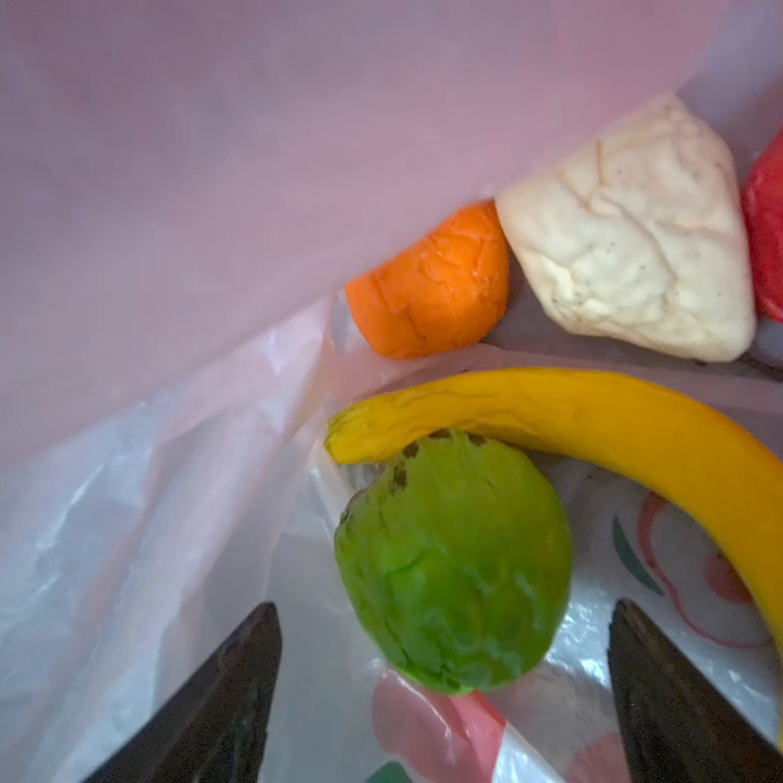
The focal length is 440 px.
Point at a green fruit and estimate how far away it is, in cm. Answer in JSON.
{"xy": [452, 545], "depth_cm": 10.8}
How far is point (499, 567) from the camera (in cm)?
10.7
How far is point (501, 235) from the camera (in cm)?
15.3
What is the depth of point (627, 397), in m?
0.132
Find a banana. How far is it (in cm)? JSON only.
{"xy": [609, 419], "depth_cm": 13.4}
